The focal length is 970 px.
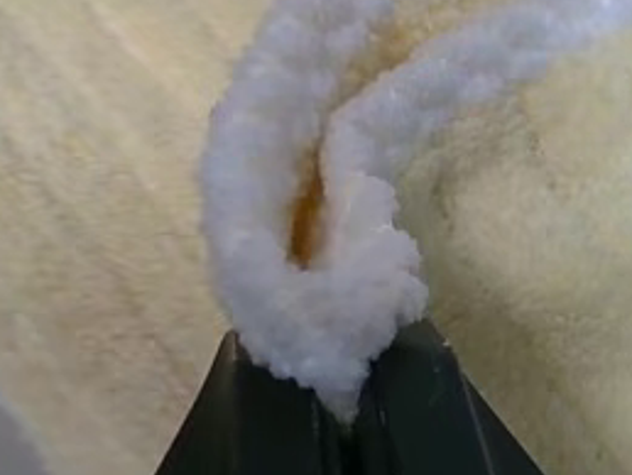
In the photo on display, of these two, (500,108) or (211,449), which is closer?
(211,449)

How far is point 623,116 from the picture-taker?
105mm

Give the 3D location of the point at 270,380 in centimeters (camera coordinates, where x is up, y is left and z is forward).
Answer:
(-1.1, 0.4, 7.3)

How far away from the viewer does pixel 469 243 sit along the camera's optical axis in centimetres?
9.9

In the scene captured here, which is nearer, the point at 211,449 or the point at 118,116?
the point at 211,449

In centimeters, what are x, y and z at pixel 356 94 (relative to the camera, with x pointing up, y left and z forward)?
(1.5, -0.4, 10.0)

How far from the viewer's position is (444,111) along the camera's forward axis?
101mm

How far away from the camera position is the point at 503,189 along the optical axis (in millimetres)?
101

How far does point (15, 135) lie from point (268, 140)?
4.9 cm

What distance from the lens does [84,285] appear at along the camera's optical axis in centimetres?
11.4

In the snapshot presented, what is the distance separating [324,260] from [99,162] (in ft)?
0.162

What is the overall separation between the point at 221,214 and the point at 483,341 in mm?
32

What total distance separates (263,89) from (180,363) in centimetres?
3.2

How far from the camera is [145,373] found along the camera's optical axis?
0.355ft

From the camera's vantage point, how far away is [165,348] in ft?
0.353

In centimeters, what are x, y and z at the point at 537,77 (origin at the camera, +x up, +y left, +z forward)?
(1.7, -2.3, 10.6)

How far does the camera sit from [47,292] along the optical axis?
0.382ft

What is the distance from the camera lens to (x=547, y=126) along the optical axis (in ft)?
0.344

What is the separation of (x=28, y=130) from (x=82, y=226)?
0.018 metres
